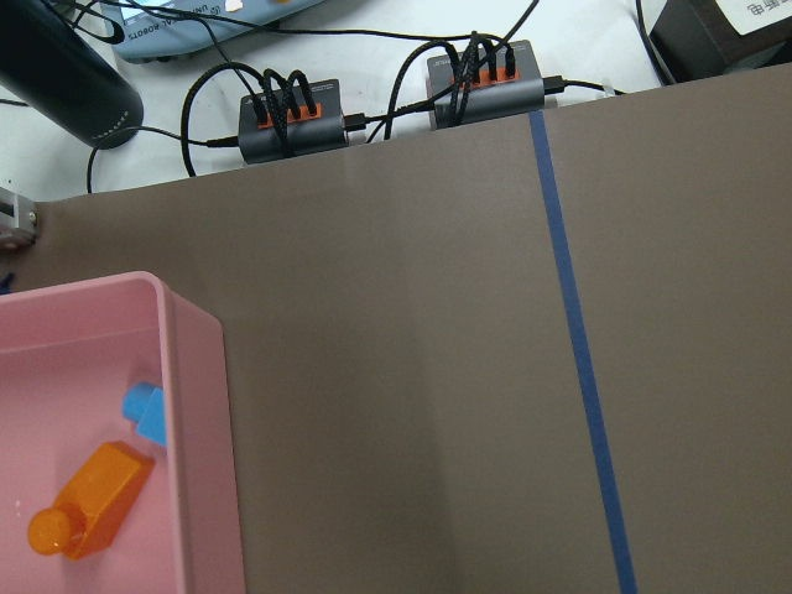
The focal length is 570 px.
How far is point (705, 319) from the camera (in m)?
0.37
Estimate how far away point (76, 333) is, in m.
0.39
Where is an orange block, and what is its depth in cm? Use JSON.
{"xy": [81, 525], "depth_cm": 33.9}
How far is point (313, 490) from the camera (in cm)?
37.5
